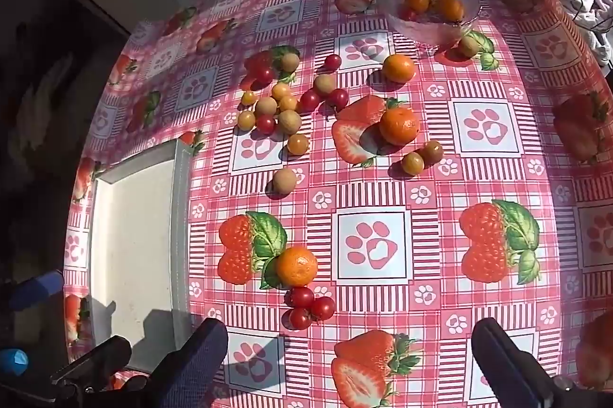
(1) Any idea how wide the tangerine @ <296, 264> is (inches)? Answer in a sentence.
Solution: In reality, the tangerine @ <296, 264> is 1.5 in wide.
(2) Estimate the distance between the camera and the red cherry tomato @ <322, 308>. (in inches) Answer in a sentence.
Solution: The z-distance from the camera to the red cherry tomato @ <322, 308> is 10.1 in.
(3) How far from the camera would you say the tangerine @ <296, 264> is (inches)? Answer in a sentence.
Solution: The range from the camera to the tangerine @ <296, 264> is 10.0 in.
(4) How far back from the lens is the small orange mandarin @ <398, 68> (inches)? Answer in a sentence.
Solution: From the look of it, the small orange mandarin @ <398, 68> is 10.6 in from the camera.
